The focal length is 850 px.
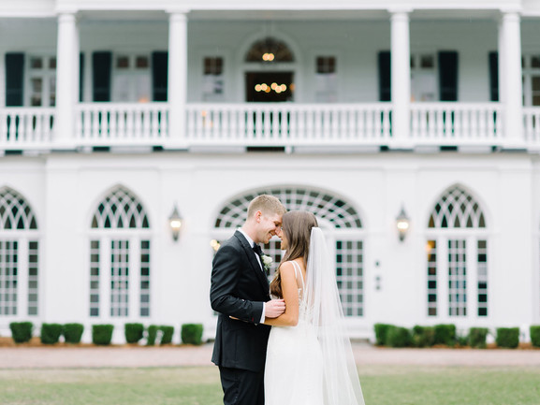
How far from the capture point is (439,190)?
19.6m

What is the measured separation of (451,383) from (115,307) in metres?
9.17

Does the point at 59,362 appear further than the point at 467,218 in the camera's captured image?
No

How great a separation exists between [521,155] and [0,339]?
12.7 metres

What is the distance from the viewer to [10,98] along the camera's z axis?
73.2ft

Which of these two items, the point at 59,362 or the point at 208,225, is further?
the point at 208,225

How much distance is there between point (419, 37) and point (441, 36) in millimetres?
570

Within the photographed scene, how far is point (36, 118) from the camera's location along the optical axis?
20.5 meters

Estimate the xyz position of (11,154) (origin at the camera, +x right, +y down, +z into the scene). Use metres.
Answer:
(-6.24, -1.15, 20.64)

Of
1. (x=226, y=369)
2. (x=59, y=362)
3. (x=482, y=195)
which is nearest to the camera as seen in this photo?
(x=226, y=369)

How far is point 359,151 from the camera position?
1946 centimetres

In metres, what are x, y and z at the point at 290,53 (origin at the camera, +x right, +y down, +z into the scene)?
(0.55, -3.95, 22.61)

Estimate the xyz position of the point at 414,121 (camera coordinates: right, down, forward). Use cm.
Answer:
(333, -188, 1967)

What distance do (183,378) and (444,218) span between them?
8496mm

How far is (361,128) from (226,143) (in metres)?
3.15

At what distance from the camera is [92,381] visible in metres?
13.4

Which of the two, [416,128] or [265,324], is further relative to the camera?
[416,128]

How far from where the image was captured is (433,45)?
2249cm

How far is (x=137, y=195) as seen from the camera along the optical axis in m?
19.7

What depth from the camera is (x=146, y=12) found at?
2001 centimetres

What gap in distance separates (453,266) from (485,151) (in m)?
2.77

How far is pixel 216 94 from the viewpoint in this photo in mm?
22632

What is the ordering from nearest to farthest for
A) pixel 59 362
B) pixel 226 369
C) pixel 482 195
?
pixel 226 369, pixel 59 362, pixel 482 195
